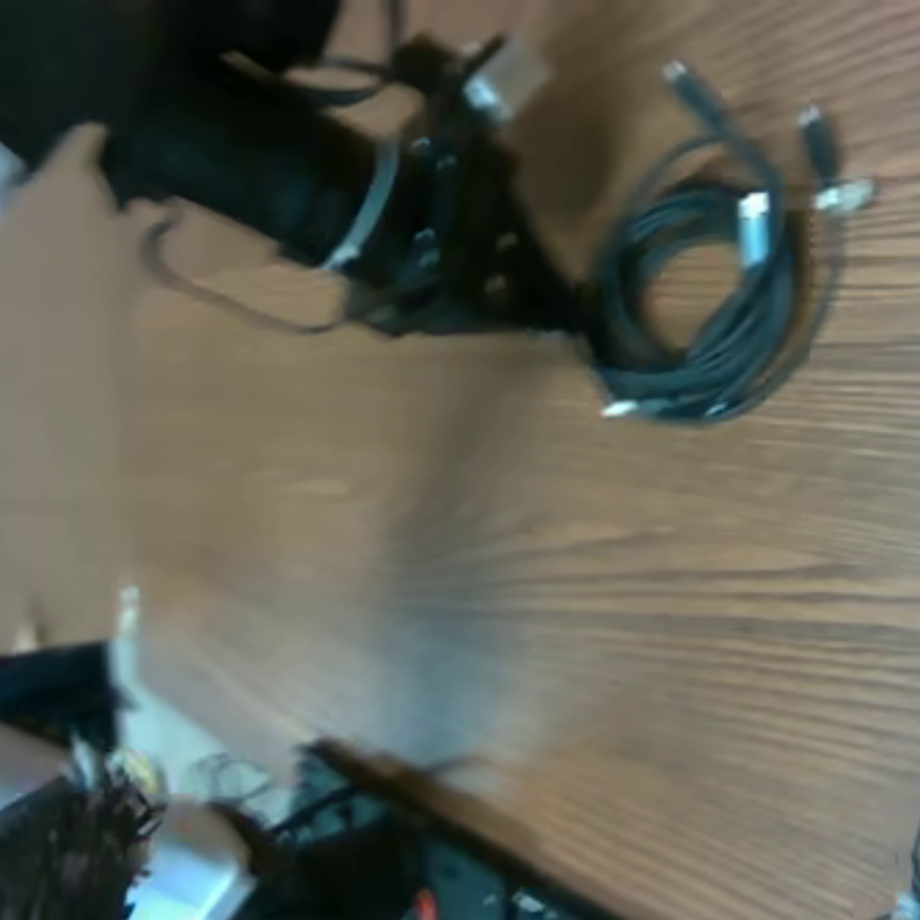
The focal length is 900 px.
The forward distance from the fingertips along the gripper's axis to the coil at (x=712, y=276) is 340 mm.
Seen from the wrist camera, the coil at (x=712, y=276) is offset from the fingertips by 77 mm right.
